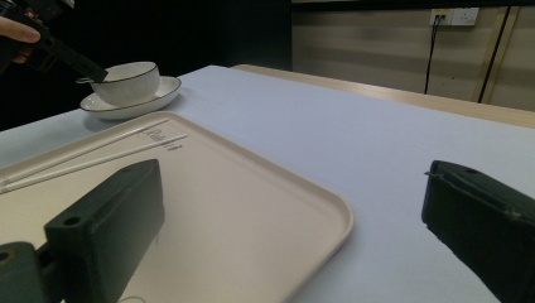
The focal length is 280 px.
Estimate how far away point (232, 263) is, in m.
0.204
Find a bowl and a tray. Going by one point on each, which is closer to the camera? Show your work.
Bowl: pixel (126, 89), depth ≈ 44.4 cm
Tray: pixel (256, 226), depth ≈ 23.2 cm
Comparison: 23.2 < 44.4
Answer: tray
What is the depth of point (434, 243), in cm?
20.1
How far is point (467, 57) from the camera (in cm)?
123.5
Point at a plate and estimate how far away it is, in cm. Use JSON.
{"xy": [106, 111], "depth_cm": 44.5}
